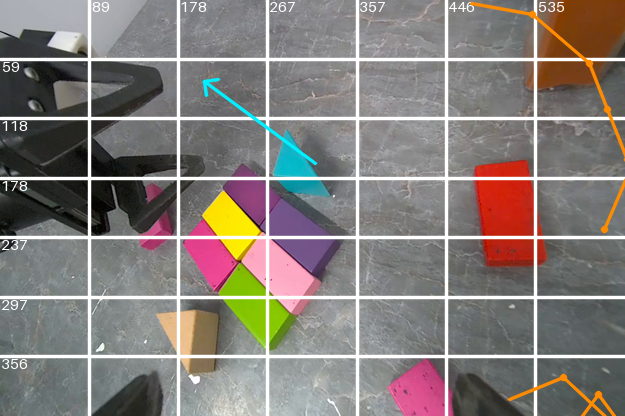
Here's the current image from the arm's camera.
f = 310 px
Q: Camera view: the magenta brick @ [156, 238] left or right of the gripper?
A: left
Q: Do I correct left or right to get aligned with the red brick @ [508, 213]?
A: right
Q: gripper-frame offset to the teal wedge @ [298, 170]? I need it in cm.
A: 0.8 left, 1.1 up and 16.2 forward
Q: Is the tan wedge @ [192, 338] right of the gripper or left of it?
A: left
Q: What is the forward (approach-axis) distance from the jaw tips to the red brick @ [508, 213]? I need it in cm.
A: 10.5
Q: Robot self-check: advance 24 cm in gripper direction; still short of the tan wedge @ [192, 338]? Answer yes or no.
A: no
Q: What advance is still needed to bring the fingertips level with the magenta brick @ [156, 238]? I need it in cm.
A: 19.4
